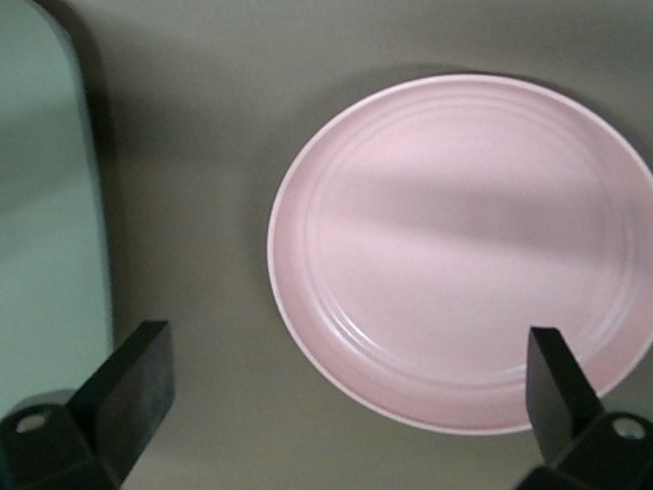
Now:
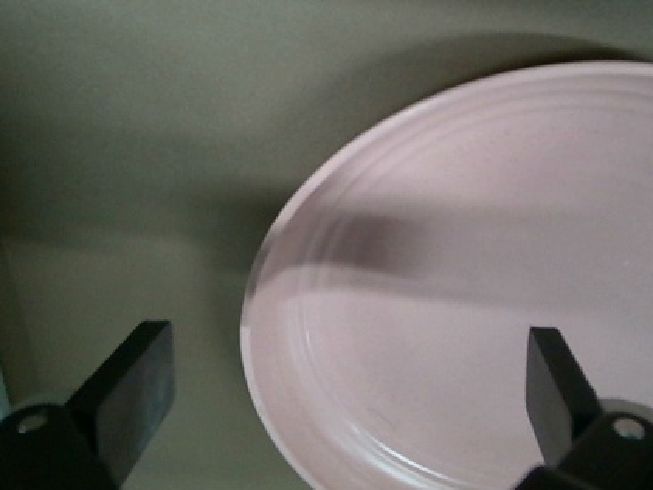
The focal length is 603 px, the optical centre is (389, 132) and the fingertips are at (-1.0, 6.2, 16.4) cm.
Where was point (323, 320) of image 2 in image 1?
[318, 244]
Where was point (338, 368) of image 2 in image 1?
[327, 280]
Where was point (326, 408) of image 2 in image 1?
[318, 305]
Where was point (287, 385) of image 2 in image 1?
[294, 284]
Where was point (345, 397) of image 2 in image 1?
[330, 300]
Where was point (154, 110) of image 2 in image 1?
[224, 102]
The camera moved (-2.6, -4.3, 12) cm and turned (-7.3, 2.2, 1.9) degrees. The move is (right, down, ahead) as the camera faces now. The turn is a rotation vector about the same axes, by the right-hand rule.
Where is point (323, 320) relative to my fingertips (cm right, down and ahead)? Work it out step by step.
Same point in image 1: (318, 244)
Lens distortion: small
Without the rotation = (318, 244) rotated by (7.3, -2.2, -1.9) degrees = (298, 169)
Parallax in y = 169 − 320 = -151 px
Pixels from centre = 169 − 132 = 37 px
Depth = (focal length × move down − pixels from centre × move ahead) ÷ parallax = (603 × (-4.3) − 37 × 12) ÷ (-151) = (-2592.9 − 444) ÷ (-151) = -3036.9 ÷ (-151) = 20.1 cm
Right of the camera = (x − centre x) × depth ÷ focal length = (323 − 389) × 20.1 ÷ 603 = -2.2 cm
Down from the camera = (y − centre y) × depth ÷ focal length = (320 − 132) × 20.1 ÷ 603 = 6.3 cm
From the fingertips = (right, down, depth) − fingertips = (-2.2, 6.3, 20.1) − (-1.0, 6.2, 16.4) = (-1.2, 0.1, 3.7) cm
Is that point where the fingertips would close? no
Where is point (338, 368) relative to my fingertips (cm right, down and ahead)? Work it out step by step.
Same point in image 1: (327, 280)
Lens distortion: small
Without the rotation = (327, 280) rotated by (7.3, -2.2, -1.9) degrees = (309, 203)
Parallax in y = 203 − 368 = -165 px
Pixels from centre = 203 − 132 = 71 px
Depth = (focal length × move down − pixels from centre × move ahead) ÷ parallax = (603 × (-4.3) − 71 × 12) ÷ (-165) = (-2592.9 − 852) ÷ (-165) = -3444.9 ÷ (-165) = 20.9 cm
Right of the camera = (x − centre x) × depth ÷ focal length = (338 − 389) × 20.9 ÷ 603 = -1.8 cm
Down from the camera = (y − centre y) × depth ÷ focal length = (368 − 132) × 20.9 ÷ 603 = 8.2 cm
From the fingertips = (right, down, depth) − fingertips = (-1.8, 8.2, 20.9) − (-1.0, 6.2, 16.4) = (-0.8, 2.0, 4.5) cm
Is that point where the fingertips would close? no
